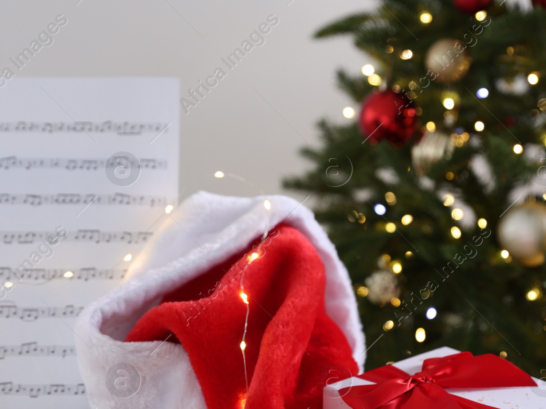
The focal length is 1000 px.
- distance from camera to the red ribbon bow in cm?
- 64.5 cm
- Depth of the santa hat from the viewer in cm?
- 67.7 cm
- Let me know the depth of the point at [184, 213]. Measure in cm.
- 74.7 cm
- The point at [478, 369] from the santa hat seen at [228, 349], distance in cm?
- 16.9 cm
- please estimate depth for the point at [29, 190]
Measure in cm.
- 75.7 cm
